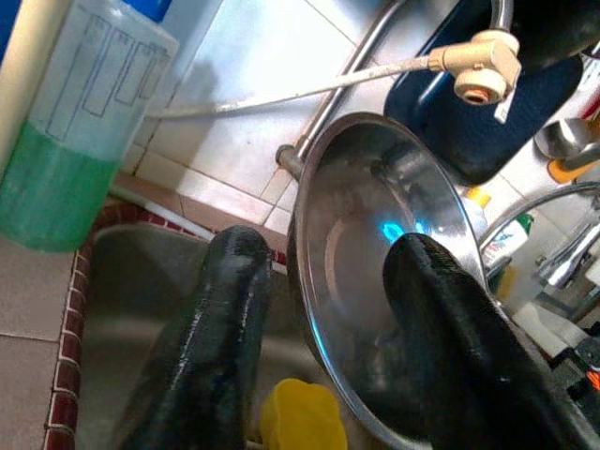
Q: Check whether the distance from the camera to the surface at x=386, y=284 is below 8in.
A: yep
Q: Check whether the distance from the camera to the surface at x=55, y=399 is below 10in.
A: yep
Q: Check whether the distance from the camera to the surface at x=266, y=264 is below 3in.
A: nope
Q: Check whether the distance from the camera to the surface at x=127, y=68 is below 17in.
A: yep
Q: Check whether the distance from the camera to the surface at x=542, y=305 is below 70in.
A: yep
